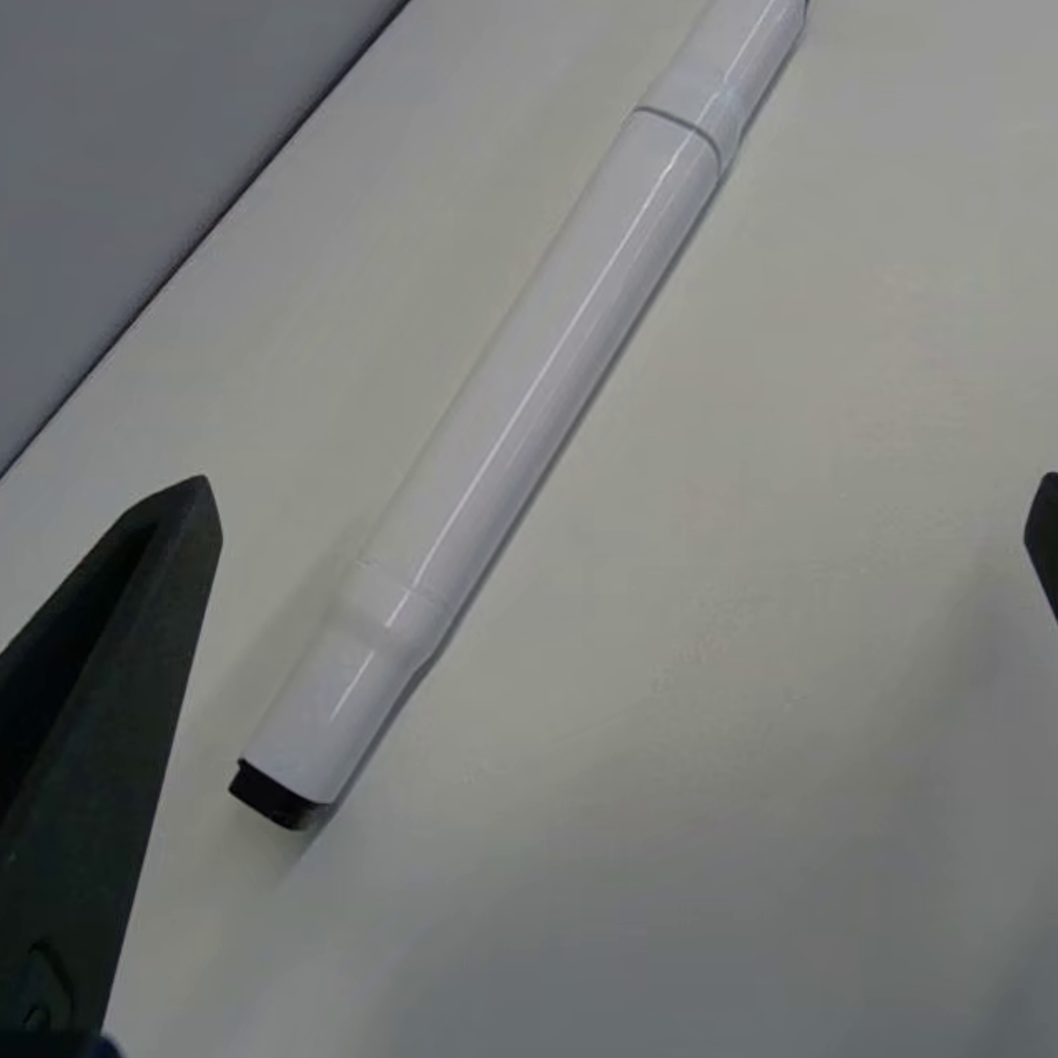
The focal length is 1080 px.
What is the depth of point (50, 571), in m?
0.174
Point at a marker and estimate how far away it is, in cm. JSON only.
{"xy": [543, 370], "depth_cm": 15.9}
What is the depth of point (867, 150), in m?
0.179
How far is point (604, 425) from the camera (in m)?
0.172
